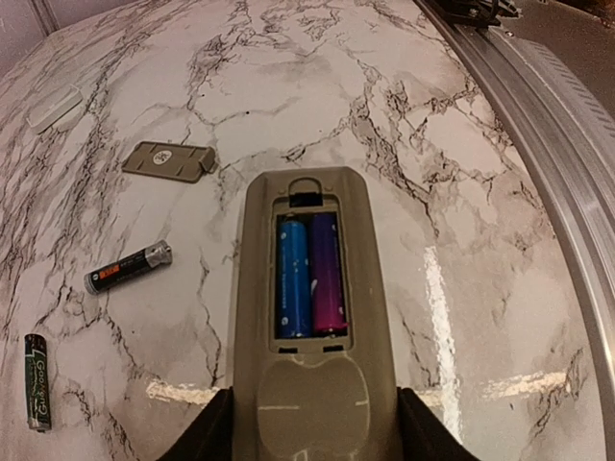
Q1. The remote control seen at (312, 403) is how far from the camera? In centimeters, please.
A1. 7.9 centimetres.

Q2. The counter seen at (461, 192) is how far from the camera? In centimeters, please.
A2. 14.4 centimetres.

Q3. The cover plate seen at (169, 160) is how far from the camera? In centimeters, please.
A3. 16.2 centimetres.

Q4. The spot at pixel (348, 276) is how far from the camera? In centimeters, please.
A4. 10.2 centimetres.

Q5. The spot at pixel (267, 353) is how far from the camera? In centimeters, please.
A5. 8.8 centimetres.

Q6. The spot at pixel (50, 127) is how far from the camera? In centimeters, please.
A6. 20.7 centimetres.

